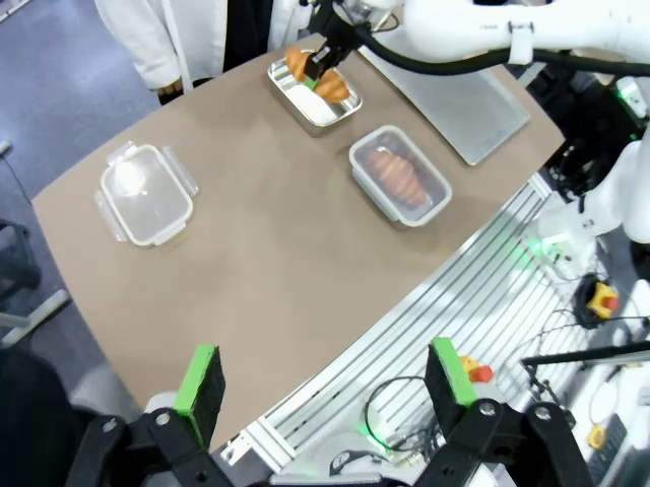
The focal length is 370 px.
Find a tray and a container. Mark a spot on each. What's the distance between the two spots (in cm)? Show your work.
Tray: at (303, 105), depth ≈ 72.8 cm
Container: at (358, 152), depth ≈ 66.4 cm
Offset across the image ≈ 16.2 cm
Depth offset = 72.8 − 66.4 = 6.4 cm
Straight-line distance = √(offset across the image² + depth offset²) = √(16.2² + 6.4²) = 17.4 cm
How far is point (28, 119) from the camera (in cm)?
148.7
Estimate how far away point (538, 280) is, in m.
0.883
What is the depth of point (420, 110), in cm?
77.5
